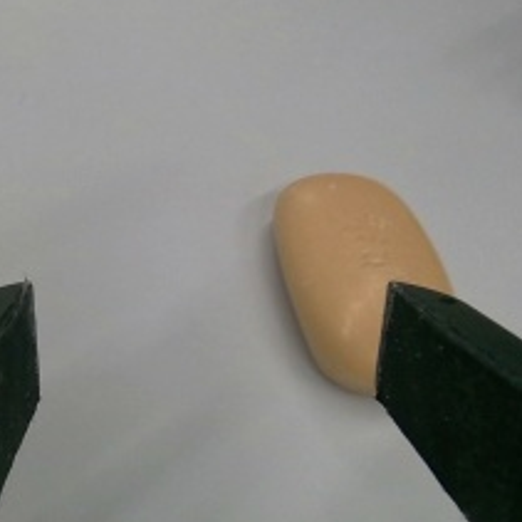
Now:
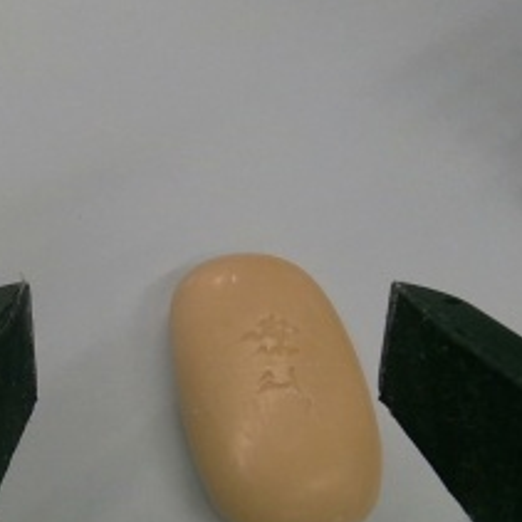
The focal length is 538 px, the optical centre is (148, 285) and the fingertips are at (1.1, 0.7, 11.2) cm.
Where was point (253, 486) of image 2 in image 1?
[357, 347]
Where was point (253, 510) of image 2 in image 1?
[356, 367]
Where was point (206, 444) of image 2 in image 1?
[315, 314]
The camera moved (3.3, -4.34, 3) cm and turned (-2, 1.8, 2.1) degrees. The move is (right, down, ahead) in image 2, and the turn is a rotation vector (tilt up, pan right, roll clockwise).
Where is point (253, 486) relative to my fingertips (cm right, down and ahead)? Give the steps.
In image 1: (357, 347)
Lens distortion: small
Corrected for the turn = (357, 347) rotated by (2, -1.8, -2.1) degrees = (339, 320)
Shift in y = 320 - 486 = -166 px
Pixels from centre = 320 - 285 = 35 px
Depth = (focal length * move down - pixels from centre * move ahead) / shift = (538 * (-4.34) - 35 * 3) / (-166) = (-2334.92 - 105) / (-166) = -2439.92 / (-166) = 14.7 cm
Right of the camera = (x - centre x) * depth / focal length = (253 - 148) * 14.7 / 538 = 2.9 cm
Down from the camera = (y - centre y) * depth / focal length = (486 - 285) * 14.7 / 538 = 5.5 cm
Offset = (right, down, depth) - fingertips = (2.9, 5.5, 14.7) - (1.1, 0.7, 11.2) = (1.8, 4.8, 3.5) cm
If I closed now, would that point be between the fingertips? no
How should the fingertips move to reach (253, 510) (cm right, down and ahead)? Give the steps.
In image 1: (356, 367)
Lens distortion: small
Corrected for the turn = (356, 367) rotated by (2, -1.8, -2.1) degrees = (338, 340)
Shift in y = 340 - 510 = -170 px
Pixels from centre = 340 - 285 = 55 px
Depth = (focal length * move down - pixels from centre * move ahead) / shift = (538 * (-4.34) - 55 * 3) / (-170) = (-2334.92 - 165) / (-170) = -2499.92 / (-170) = 14.7 cm
Right of the camera = (x - centre x) * depth / focal length = (253 - 148) * 14.7 / 538 = 2.9 cm
Down from the camera = (y - centre y) * depth / focal length = (510 - 285) * 14.7 / 538 = 6.1 cm
Offset = (right, down, depth) - fingertips = (2.9, 6.1, 14.7) - (1.1, 0.7, 11.2) = (1.8, 5.4, 3.5) cm
If I closed now, would that point be between the fingertips? no
